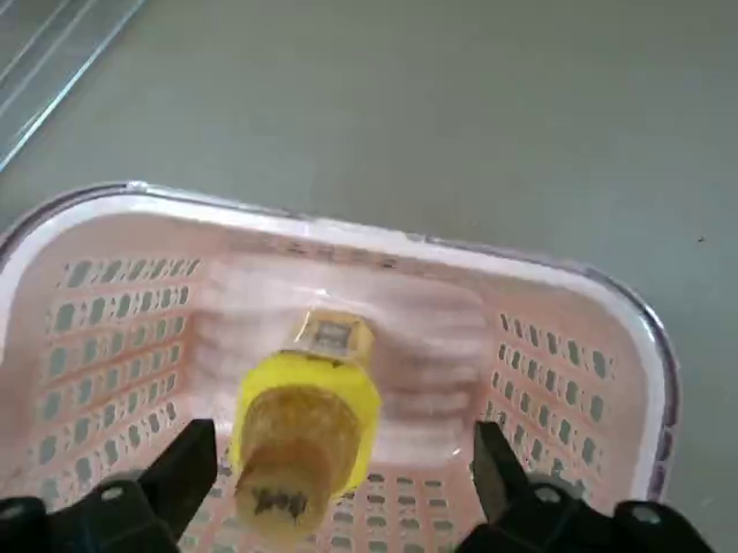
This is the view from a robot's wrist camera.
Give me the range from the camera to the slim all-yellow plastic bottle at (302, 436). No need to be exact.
~15 centimetres

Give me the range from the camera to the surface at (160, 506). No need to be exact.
~11 centimetres

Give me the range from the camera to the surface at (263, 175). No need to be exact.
~35 centimetres

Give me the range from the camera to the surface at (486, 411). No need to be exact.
~34 centimetres

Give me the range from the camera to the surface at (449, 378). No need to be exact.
~36 centimetres

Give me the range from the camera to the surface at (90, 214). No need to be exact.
~18 centimetres

